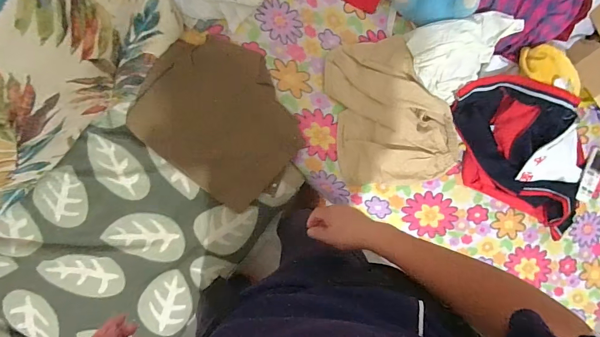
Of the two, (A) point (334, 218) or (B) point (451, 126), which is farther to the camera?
(B) point (451, 126)

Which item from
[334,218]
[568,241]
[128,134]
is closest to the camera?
[334,218]

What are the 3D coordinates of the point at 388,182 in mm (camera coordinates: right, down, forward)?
(234, 36, 937)

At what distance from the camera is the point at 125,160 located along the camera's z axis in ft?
2.81

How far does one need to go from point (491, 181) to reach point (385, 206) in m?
0.30

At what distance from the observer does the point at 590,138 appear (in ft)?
3.33

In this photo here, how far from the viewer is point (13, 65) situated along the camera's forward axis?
1.968 feet

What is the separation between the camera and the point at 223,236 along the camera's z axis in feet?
2.93

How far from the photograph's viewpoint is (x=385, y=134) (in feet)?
3.03

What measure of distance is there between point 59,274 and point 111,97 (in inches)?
17.46

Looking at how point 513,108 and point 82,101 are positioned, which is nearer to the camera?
point 82,101

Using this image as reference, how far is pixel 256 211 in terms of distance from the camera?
0.92 metres

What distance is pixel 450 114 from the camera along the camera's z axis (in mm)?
902

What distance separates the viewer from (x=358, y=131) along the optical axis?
93.0 cm

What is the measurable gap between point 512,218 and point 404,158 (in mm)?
372

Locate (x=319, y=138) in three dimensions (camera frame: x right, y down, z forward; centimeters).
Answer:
(5.0, -7.9, 92.6)

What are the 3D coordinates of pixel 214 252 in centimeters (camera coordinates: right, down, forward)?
(-21.6, 21.2, 89.6)

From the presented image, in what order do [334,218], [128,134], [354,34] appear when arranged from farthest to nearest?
[354,34], [128,134], [334,218]

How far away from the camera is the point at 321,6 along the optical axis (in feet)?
2.98

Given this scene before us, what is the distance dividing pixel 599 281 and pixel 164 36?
1.38m

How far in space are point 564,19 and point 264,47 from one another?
702 millimetres

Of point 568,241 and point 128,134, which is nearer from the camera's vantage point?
point 128,134

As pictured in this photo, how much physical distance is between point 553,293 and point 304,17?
1.06 meters
